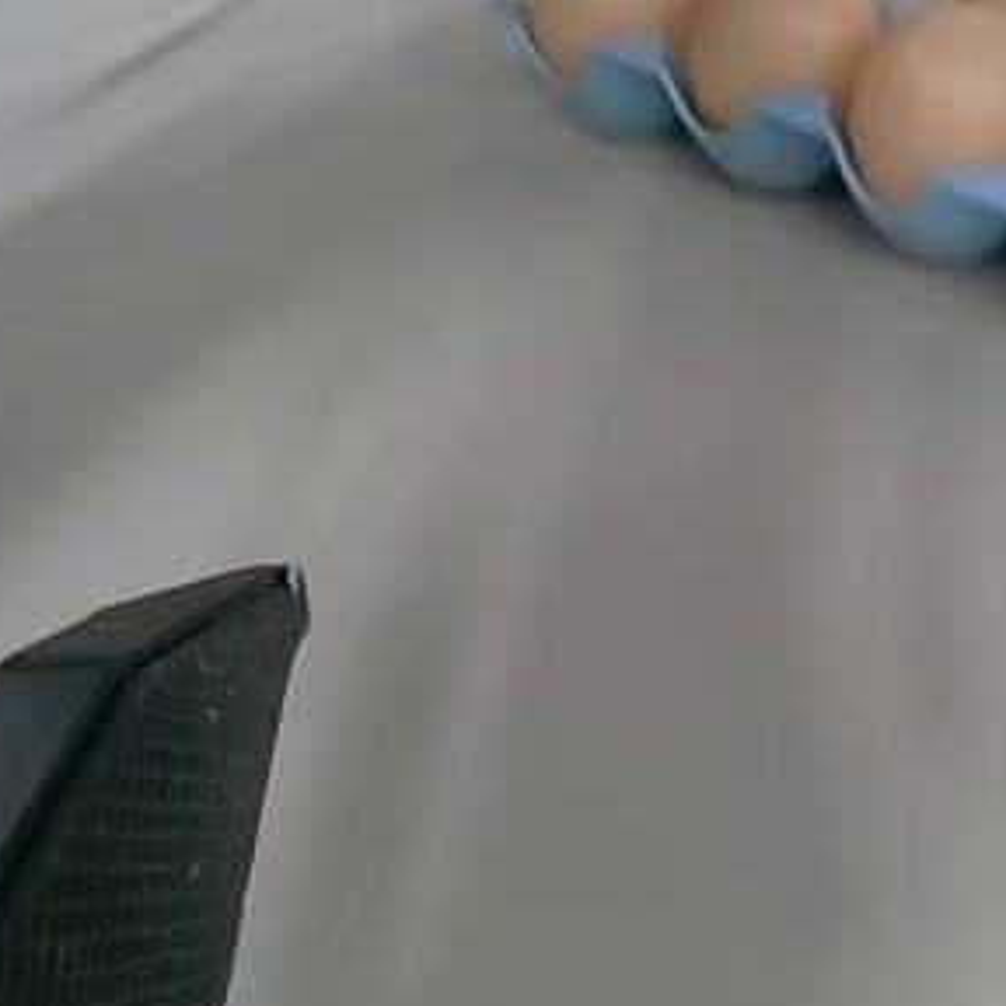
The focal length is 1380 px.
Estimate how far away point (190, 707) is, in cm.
8.2
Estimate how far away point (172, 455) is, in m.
0.258
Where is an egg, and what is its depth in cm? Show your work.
Pixel: (951, 96)
Endpoints: (929, 13), (963, 170)
Size in the image = √((963 − 929)² + (170 − 13)²) = 161 px
Actual size ≈ 3.3 cm
Depth = focal length × actual size / size in the image = 1380 × 3.3 / 161 = 28.3 cm
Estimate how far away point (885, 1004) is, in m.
0.176
